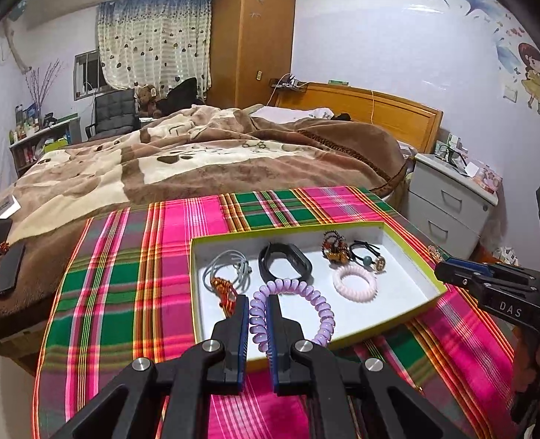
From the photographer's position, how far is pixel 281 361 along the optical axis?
0.07 meters

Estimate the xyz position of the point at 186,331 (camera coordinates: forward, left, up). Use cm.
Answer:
(17.9, 7.6, -10.2)

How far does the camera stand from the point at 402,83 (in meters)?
1.07

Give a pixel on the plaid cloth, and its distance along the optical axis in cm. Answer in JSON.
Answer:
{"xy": [121, 287], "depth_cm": 20.9}

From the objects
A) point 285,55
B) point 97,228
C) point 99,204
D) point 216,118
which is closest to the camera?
point 97,228

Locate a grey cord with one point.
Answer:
[224, 267]

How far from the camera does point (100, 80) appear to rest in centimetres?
156.0

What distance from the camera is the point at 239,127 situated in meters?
1.22

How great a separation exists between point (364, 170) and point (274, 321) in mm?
828

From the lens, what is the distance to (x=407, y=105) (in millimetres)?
1047

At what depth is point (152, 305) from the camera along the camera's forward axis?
197 mm

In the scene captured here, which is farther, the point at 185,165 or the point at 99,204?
the point at 185,165

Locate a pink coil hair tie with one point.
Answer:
[355, 281]

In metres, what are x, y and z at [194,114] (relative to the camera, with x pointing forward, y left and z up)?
(1.248, 0.456, 0.663)

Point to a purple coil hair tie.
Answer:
(298,298)

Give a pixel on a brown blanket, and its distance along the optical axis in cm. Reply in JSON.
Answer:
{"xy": [195, 157], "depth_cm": 73.8}

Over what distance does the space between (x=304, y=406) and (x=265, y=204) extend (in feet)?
1.05

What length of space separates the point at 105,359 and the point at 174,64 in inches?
108.60

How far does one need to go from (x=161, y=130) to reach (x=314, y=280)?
119.1 centimetres

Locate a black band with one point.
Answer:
(284, 265)

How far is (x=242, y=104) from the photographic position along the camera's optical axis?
1.85m

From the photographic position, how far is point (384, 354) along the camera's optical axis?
0.565ft

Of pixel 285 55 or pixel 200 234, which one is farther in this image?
pixel 285 55
